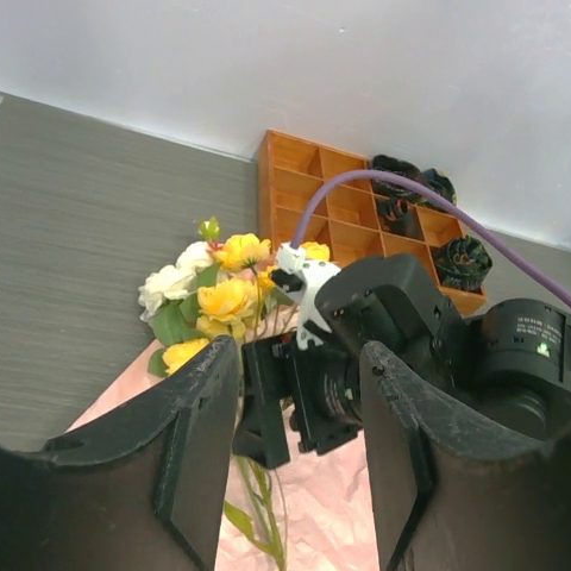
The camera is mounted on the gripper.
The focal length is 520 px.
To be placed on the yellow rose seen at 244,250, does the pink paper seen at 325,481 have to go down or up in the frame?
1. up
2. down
1. up
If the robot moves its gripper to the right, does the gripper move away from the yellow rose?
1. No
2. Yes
2. Yes
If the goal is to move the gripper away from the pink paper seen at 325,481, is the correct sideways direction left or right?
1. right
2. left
2. left
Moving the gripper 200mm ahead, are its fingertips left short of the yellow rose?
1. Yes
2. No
1. Yes
